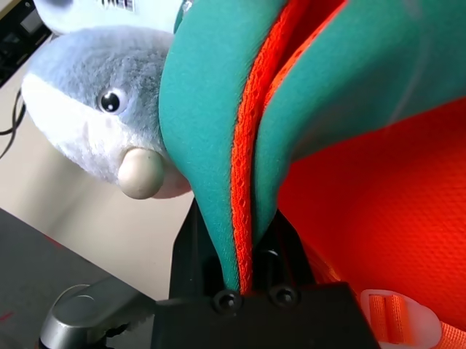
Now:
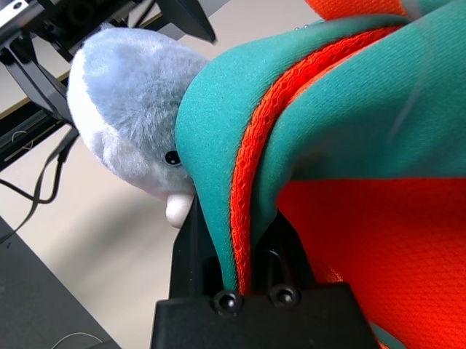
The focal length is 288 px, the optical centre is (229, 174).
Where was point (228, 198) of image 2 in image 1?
moved
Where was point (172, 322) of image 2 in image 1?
on the gripper
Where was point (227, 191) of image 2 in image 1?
moved
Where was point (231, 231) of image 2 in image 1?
moved
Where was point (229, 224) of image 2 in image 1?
moved
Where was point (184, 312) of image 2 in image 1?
on the gripper
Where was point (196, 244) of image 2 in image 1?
on the gripper
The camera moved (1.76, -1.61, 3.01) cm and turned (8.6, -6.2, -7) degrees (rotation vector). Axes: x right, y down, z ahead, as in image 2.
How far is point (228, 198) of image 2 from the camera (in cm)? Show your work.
Same point in image 1: it moved, so can't triangulate
Depth: about 7.6 cm
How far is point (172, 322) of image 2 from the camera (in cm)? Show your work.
Same point in image 1: it moves with the camera, so can't triangulate
Depth: about 6.4 cm
